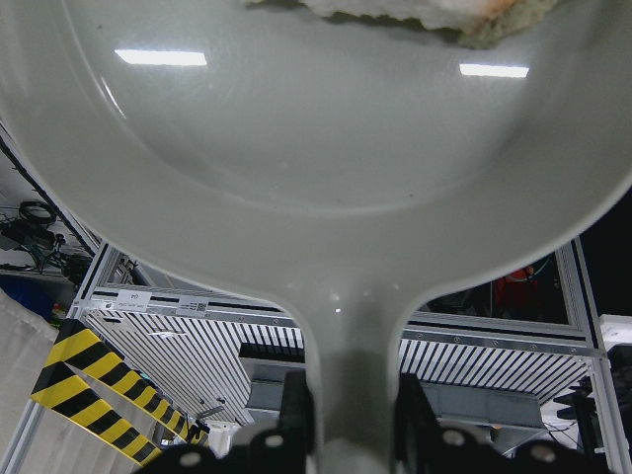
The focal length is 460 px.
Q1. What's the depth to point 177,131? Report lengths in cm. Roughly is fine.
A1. The camera is 18 centimetres from point 177,131.

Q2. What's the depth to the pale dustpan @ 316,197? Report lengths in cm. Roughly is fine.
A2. The camera is 19 centimetres from the pale dustpan @ 316,197.

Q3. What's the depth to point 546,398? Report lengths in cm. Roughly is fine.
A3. The camera is 120 centimetres from point 546,398.

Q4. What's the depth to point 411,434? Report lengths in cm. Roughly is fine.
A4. The camera is 13 centimetres from point 411,434.

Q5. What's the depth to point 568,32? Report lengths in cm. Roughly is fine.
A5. The camera is 17 centimetres from point 568,32.

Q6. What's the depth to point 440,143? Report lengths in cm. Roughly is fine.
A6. The camera is 19 centimetres from point 440,143.

